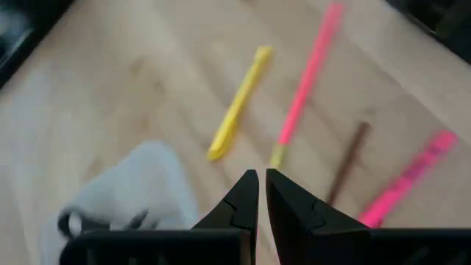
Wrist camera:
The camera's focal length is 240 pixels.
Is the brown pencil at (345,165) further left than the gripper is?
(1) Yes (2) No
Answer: (2) No
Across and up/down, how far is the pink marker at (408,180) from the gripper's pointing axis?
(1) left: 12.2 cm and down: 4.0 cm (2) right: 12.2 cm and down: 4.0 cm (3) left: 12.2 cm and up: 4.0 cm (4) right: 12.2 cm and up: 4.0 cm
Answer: (2) right: 12.2 cm and down: 4.0 cm
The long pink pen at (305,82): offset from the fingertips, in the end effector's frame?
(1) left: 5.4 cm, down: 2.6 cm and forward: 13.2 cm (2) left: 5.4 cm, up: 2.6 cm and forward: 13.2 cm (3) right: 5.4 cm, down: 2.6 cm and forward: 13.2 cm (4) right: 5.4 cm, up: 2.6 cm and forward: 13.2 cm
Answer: (4) right: 5.4 cm, up: 2.6 cm and forward: 13.2 cm
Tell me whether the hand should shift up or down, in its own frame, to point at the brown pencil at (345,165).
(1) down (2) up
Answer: (1) down
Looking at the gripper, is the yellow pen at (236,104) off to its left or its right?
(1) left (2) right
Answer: (1) left
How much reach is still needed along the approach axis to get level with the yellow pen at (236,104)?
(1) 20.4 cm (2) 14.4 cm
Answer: (2) 14.4 cm
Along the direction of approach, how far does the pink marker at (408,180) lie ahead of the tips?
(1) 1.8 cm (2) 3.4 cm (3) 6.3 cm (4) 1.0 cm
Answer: (3) 6.3 cm
